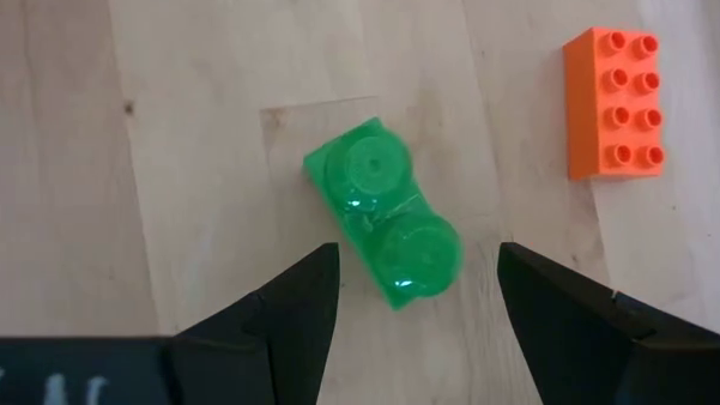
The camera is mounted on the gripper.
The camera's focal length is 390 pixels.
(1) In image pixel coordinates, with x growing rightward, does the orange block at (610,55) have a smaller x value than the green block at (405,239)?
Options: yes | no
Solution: no
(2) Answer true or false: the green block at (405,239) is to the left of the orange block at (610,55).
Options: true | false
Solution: true
